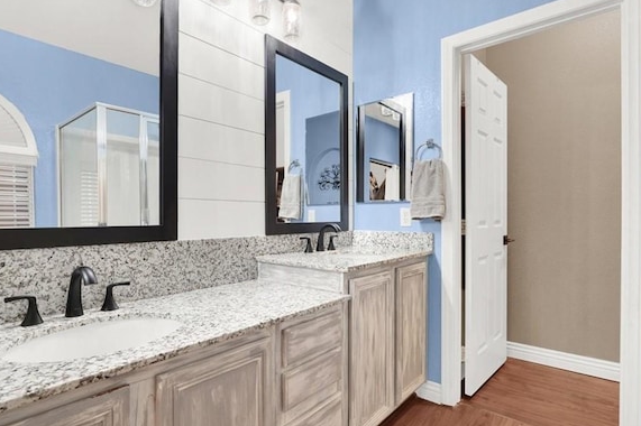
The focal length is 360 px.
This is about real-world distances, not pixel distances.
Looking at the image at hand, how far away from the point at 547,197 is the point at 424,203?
131 cm

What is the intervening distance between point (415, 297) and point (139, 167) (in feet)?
5.28

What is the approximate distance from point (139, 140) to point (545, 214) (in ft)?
9.40

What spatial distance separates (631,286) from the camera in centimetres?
165

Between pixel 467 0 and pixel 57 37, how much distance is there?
82.4 inches

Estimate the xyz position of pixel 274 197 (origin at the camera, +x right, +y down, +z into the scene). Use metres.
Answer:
(-0.26, -0.08, 1.95)

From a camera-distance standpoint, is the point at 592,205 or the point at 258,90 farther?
the point at 592,205

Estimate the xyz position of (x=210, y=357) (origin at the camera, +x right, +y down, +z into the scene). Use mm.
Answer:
(-311, 406, 998)

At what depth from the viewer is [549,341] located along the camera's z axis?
2806mm

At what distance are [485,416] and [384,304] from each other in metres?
0.97

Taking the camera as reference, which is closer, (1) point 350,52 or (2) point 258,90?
(2) point 258,90

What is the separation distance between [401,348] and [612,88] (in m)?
2.37

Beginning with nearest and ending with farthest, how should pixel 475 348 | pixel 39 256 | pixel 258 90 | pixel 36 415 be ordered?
pixel 36 415 → pixel 39 256 → pixel 258 90 → pixel 475 348

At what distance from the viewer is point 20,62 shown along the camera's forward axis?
1.11m

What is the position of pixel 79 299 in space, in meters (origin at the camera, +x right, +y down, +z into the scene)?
(-0.79, 0.28, 1.15)

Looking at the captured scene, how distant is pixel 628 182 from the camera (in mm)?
1648

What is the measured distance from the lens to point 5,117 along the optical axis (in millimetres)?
1083

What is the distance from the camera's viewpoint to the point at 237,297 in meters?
1.43

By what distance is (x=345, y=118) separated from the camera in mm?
2505

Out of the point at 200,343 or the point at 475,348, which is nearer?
the point at 200,343

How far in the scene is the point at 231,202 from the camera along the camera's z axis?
5.69 feet

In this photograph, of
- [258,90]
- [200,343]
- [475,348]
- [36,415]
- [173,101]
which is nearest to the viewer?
[36,415]

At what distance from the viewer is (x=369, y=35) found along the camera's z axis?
249cm
